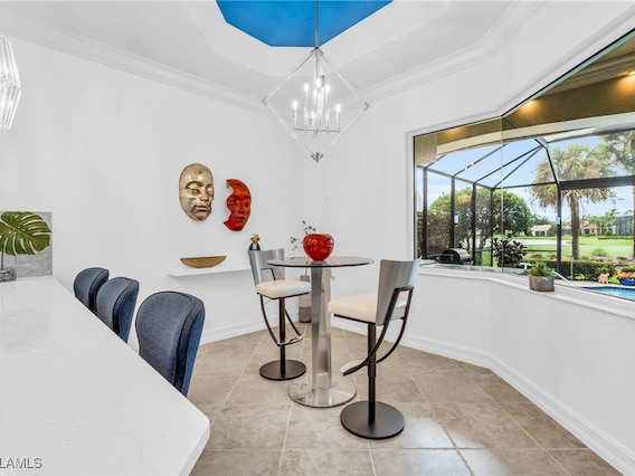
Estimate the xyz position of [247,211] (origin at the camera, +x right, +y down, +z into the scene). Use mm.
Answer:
(-820, -307, 3871)

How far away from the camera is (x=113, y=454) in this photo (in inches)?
18.0

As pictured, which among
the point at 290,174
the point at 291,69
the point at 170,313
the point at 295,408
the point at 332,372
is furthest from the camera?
the point at 290,174

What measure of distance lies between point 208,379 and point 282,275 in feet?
3.44

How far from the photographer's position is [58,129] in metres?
2.71

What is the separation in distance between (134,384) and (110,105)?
3.11 metres

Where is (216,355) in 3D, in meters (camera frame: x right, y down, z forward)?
(-0.99, 1.16, 3.24)

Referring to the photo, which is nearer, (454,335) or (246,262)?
(454,335)

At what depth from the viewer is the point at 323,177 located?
4324 millimetres

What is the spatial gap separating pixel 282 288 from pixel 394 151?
202 centimetres

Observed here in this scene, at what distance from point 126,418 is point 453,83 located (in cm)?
353

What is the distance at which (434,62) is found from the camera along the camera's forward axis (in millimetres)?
3169

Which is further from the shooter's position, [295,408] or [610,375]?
[295,408]

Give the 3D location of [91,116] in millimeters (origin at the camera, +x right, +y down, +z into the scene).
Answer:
(-1957, -1048, 2871)

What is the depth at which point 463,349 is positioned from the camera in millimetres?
3081

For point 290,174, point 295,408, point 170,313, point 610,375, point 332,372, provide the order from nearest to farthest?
point 170,313
point 610,375
point 295,408
point 332,372
point 290,174

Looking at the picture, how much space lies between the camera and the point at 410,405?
230 cm

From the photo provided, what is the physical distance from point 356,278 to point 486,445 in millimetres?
2269

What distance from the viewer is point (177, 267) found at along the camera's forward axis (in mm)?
3367

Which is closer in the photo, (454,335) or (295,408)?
(295,408)

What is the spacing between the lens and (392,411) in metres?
2.16

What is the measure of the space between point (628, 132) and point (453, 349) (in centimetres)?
217

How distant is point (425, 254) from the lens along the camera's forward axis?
350 centimetres
